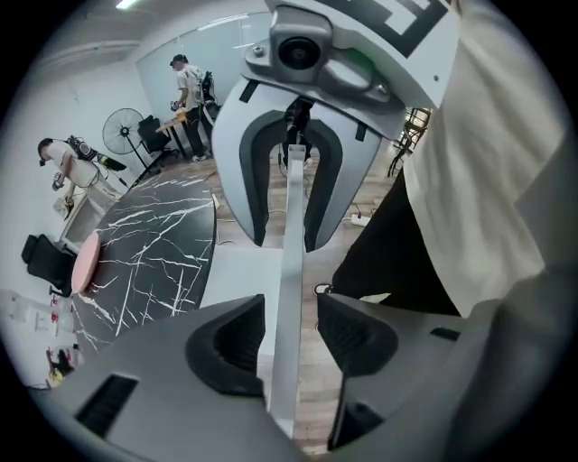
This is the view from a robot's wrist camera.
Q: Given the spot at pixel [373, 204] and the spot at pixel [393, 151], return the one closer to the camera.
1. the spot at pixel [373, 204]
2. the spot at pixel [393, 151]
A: 1
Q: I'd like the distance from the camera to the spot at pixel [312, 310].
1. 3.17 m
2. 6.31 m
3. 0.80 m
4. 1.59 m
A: 3
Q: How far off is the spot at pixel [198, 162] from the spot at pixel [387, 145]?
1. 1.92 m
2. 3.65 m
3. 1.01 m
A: 2
